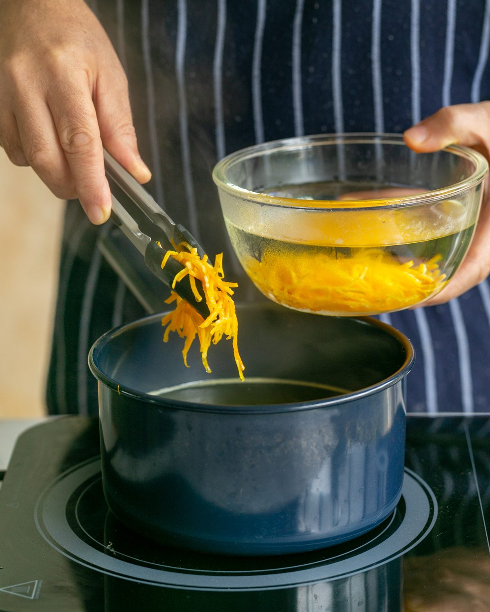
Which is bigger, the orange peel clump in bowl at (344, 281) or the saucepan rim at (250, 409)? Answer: saucepan rim
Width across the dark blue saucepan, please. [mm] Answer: 154
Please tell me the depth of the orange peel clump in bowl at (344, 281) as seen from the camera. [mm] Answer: 620
